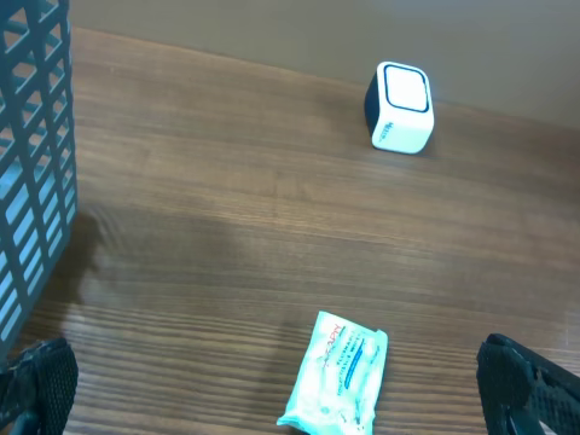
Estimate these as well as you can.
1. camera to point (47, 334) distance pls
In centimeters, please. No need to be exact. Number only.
32
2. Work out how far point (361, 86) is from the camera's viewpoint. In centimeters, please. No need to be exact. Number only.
73
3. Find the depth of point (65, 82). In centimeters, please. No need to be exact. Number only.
26
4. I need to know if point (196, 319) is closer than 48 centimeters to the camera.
yes
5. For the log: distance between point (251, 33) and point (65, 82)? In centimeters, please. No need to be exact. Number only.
47
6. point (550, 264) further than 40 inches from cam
no
